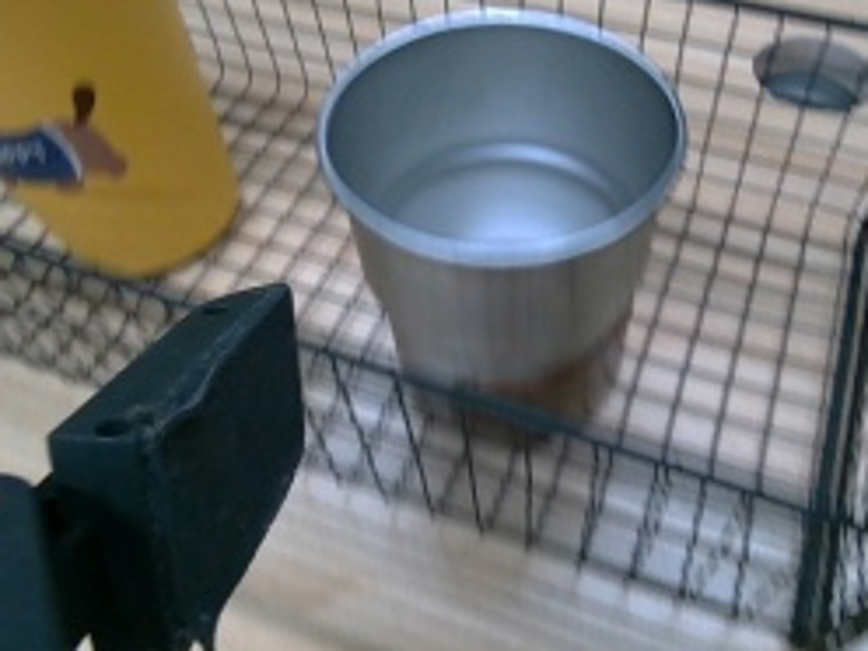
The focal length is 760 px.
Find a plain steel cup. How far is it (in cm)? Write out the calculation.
Location: (502, 120)
Endpoints: (423, 377), (541, 15)
Span in pixels = √((541 − 423)² + (377 − 15)²) = 381 px
Actual span ≈ 9.5 cm
Depth = focal length × actual span / span in pixels = 760 × 9.5 / 381 = 19.0 cm
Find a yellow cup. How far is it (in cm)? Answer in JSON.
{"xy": [26, 33], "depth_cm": 17.2}
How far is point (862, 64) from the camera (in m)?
0.312
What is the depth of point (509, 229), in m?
0.197
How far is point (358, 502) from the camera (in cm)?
20.3
